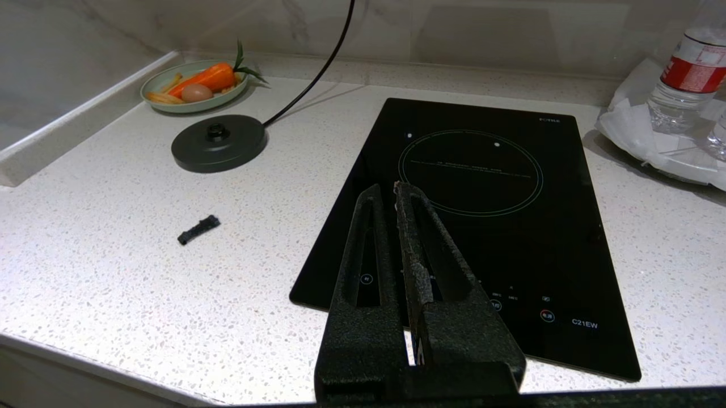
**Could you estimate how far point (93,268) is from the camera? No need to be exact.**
41 centimetres

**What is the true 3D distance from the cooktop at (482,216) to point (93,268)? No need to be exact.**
45 centimetres

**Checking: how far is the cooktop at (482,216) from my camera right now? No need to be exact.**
43 centimetres

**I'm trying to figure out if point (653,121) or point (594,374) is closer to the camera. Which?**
point (594,374)

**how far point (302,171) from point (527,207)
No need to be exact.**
30 centimetres

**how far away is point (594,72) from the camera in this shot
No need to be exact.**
60 centimetres

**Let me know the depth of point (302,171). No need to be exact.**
52 centimetres

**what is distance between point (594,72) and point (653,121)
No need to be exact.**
15 centimetres

